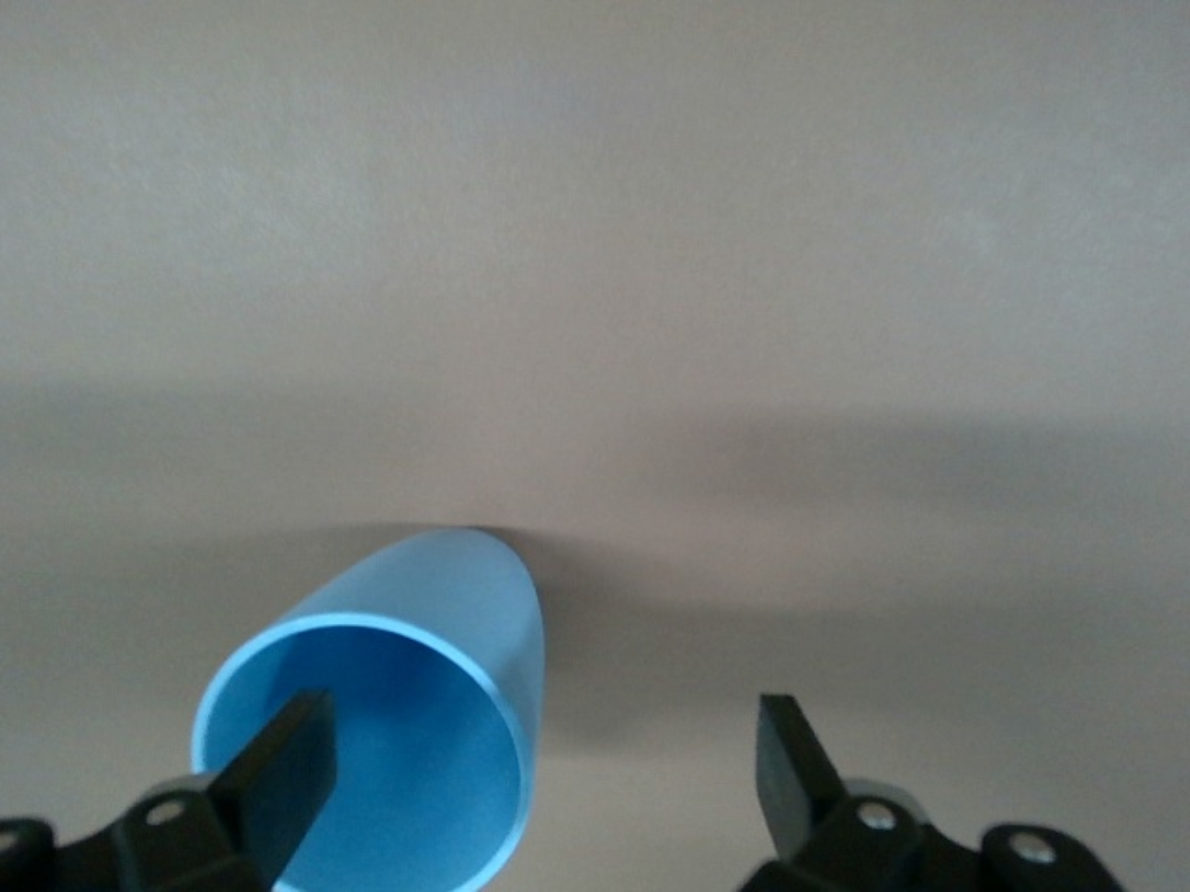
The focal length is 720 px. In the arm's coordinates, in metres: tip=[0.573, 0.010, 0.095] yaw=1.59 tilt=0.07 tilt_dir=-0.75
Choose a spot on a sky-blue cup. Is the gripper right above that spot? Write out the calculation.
Sky-blue cup: at (423, 640)
Spot straight below the gripper: (579, 570)
Error right in the image ≈ -0.028 m
Error up in the image ≈ 0.020 m, after correcting for the viewing angle (in raw pixels, the point is below the landing spot)
Image right, in the arm's axes = (cos(yaw), sin(yaw)) = (cos(1.59), sin(1.59)) = (-0.019, 1.000)
Image up, in the arm's axes = (-sin(yaw), cos(yaw)) = (-1.000, -0.019)
Move = error right · image right + error up · image up = -0.028 · (-0.019, 1.000) + 0.020 · (-1.000, -0.019) = (-0.019, -0.028) m
Target = tip + move = (0.573, 0.010) + (-0.019, -0.028) = (0.554, -0.018) m
Length of the move = √((-0.019)² + (-0.028)²) = 0.034 m
Lined up (within 0.02 m)? 0.034 ≥ 0.02, so no
